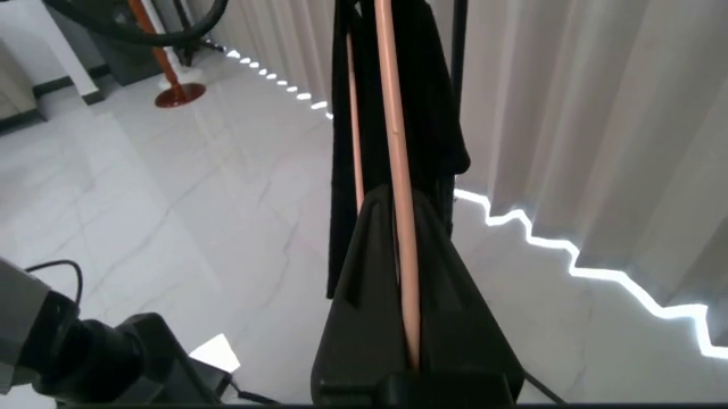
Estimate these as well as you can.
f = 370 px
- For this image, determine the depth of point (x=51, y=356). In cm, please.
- Close to 34.2 centimetres.
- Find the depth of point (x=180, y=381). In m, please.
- That's 0.431 metres.
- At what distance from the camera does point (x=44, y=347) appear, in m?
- Depth: 0.338 metres.
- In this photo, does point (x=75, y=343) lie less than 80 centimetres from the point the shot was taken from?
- yes
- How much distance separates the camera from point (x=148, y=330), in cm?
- The depth is 45.8 centimetres.
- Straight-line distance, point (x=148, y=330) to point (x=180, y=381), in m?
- It's about 0.079 metres.
